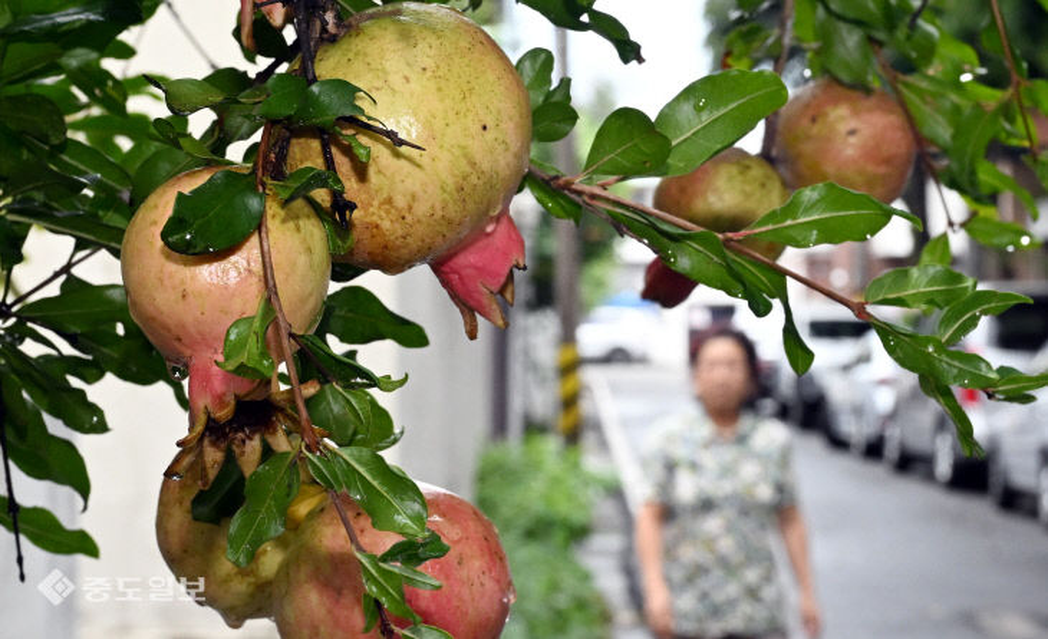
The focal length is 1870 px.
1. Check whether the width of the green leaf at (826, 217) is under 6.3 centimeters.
Yes.
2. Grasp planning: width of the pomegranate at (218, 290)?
7.5 centimeters.
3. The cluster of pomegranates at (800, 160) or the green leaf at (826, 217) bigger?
The cluster of pomegranates.
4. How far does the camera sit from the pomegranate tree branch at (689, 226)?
76.6 centimeters.
